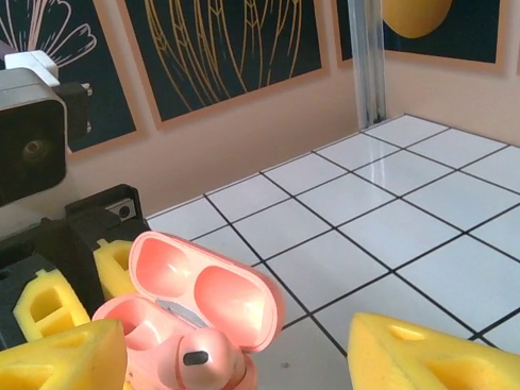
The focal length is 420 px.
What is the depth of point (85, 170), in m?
0.662
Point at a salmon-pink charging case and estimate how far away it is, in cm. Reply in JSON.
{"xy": [190, 288], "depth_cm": 12.4}
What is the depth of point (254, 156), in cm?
76.4
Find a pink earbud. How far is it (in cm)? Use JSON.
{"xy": [200, 365], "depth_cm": 10.1}
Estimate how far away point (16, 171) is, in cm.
14.5
